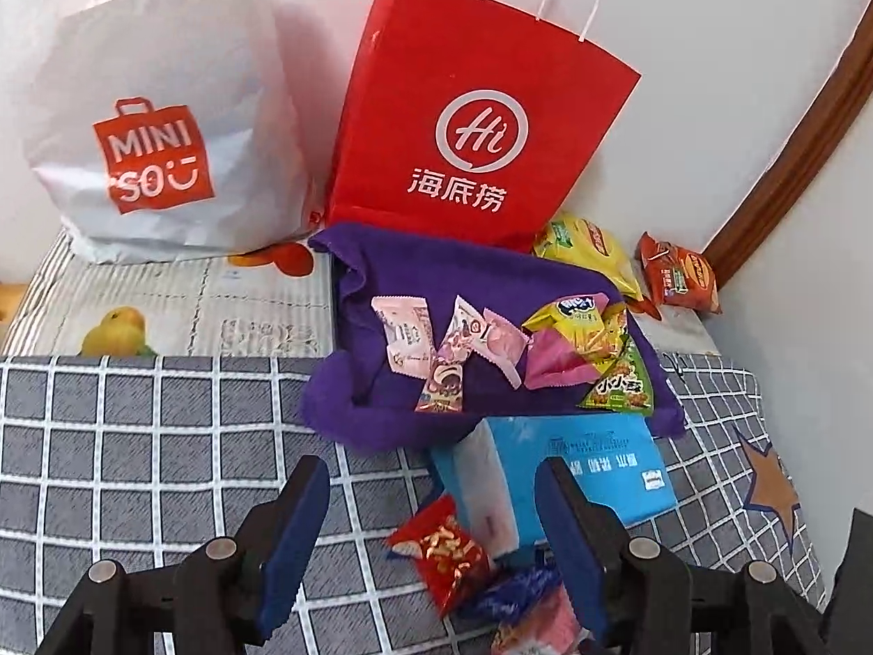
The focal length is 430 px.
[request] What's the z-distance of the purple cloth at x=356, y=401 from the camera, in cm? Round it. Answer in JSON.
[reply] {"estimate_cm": 27}
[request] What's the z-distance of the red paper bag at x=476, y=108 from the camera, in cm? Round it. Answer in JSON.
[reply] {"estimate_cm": 32}
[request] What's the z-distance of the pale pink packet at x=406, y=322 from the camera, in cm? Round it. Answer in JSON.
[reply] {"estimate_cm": 34}
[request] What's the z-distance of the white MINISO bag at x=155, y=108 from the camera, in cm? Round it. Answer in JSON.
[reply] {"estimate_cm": 21}
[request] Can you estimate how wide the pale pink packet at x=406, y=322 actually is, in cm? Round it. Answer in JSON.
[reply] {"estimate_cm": 4}
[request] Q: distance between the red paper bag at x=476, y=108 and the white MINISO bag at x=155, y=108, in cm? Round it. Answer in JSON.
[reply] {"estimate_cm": 25}
